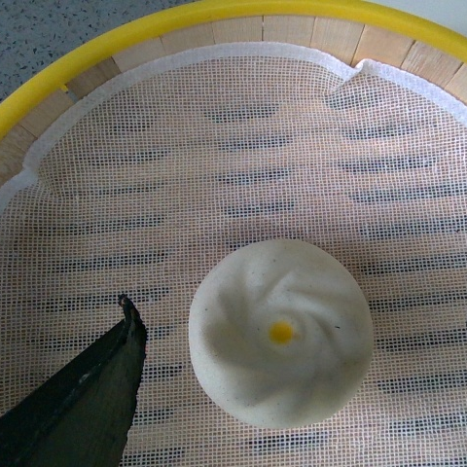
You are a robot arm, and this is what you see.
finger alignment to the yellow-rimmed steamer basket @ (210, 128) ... 30 millimetres to the left and 32 millimetres up
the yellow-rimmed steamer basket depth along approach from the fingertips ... 73 millimetres
